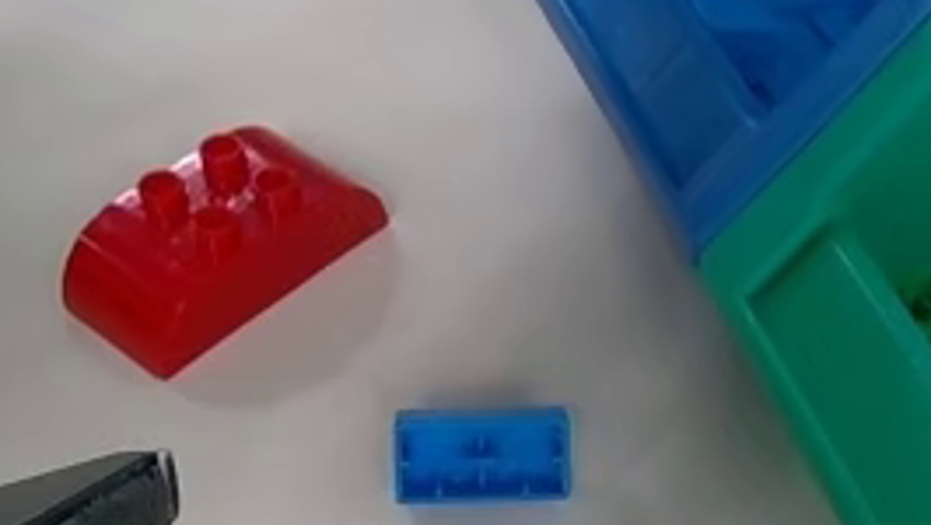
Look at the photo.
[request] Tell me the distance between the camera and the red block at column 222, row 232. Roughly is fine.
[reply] About 26cm
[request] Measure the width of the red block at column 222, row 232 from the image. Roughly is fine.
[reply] About 3cm
